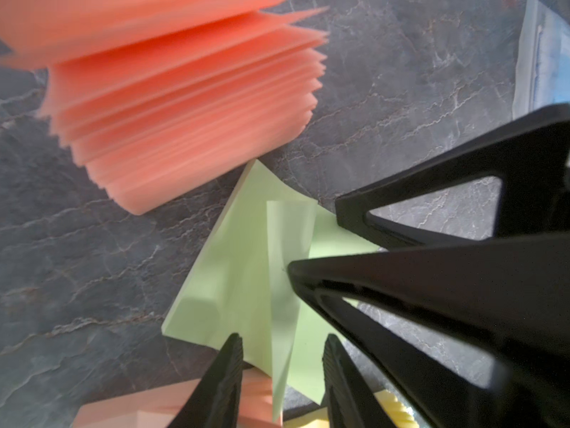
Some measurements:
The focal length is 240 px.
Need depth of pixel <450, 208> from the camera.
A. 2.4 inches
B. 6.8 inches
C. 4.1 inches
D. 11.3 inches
B

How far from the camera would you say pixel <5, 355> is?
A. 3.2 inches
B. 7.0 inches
A

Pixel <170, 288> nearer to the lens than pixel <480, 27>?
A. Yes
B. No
A

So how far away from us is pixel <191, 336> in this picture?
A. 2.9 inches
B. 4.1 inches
B

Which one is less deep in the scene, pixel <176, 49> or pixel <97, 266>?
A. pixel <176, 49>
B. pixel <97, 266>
A

